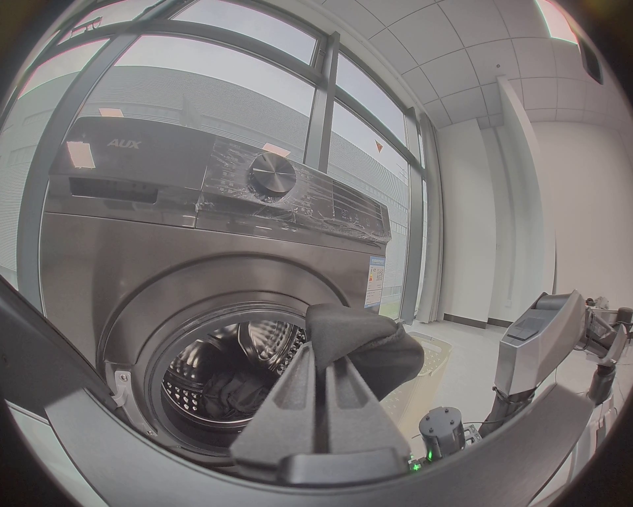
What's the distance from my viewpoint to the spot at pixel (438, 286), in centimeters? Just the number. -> 179.6
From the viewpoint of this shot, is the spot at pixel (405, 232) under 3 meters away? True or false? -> True.
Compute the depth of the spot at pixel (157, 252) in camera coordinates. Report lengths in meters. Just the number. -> 0.137
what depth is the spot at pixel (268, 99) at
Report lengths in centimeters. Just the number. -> 81.3
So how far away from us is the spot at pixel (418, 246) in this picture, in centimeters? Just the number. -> 176.5
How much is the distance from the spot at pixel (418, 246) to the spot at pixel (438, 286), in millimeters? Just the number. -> 584
